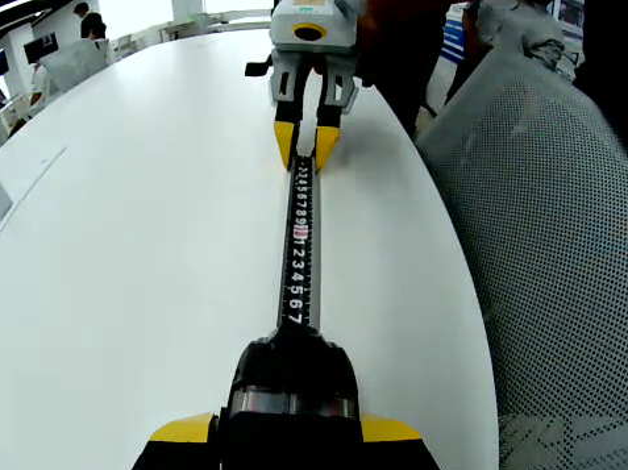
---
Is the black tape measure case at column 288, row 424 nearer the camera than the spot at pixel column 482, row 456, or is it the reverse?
the black tape measure case at column 288, row 424
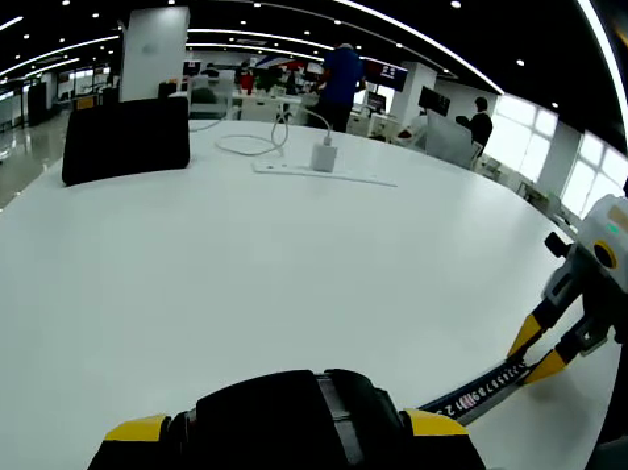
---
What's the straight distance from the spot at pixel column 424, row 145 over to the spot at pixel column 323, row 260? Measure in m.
1.539 m
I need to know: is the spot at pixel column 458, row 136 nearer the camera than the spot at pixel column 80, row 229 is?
no
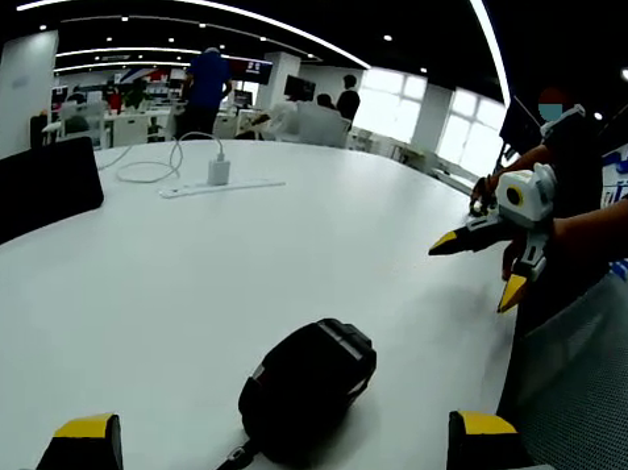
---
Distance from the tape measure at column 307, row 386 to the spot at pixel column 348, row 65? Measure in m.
7.064 m
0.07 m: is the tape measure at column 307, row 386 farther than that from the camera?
yes
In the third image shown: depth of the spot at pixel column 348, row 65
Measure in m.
5.770 m
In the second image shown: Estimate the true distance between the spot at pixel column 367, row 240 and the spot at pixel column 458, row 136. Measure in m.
1.598 m
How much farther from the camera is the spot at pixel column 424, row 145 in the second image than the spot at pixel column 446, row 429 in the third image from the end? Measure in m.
1.411 m
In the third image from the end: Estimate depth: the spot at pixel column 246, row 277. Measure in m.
0.194 m
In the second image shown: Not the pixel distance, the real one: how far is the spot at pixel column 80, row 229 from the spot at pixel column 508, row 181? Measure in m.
5.874 m
